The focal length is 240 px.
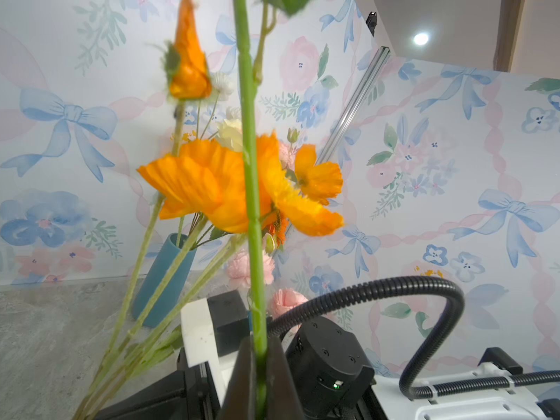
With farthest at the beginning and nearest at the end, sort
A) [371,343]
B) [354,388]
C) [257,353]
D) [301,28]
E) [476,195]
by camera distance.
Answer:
[371,343] > [476,195] > [301,28] > [354,388] > [257,353]

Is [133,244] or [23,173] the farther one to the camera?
[133,244]

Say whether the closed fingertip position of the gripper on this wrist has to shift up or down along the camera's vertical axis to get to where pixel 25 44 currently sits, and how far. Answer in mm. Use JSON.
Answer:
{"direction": "up", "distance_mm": 297}

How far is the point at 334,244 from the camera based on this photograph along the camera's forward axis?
952mm

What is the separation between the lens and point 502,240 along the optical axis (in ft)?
2.194

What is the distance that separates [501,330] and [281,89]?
0.846 metres

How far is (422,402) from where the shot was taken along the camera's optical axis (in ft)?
0.819

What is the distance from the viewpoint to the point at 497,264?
2.196 feet

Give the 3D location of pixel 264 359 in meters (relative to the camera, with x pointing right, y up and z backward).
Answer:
(-0.006, -0.049, -0.082)

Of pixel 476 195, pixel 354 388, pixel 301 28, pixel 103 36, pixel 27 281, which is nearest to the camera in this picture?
pixel 354 388

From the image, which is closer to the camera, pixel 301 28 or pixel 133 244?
pixel 133 244

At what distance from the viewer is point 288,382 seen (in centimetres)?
6.9

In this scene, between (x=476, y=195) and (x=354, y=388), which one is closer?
(x=354, y=388)

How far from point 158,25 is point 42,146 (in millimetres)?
311

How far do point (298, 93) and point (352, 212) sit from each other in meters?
0.449

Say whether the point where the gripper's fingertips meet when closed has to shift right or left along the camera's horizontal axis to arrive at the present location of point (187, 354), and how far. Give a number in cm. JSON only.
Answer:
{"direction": "left", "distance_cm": 5.1}

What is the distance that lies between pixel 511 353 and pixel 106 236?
3.488 feet

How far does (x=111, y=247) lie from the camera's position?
585 millimetres

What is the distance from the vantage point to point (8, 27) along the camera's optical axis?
319 mm

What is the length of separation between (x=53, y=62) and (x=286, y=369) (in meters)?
0.560

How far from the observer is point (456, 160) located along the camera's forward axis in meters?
0.749

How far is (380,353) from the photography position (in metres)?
0.812

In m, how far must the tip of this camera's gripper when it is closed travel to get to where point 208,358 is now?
0.082

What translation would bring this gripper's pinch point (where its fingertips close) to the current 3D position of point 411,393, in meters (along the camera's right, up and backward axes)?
(0.141, -0.120, -0.154)

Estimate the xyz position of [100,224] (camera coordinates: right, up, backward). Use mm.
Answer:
(-445, -34, -539)

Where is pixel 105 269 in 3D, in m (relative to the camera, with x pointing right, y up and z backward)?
(-0.481, -0.154, -0.599)

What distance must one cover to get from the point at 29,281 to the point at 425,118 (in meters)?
1.176
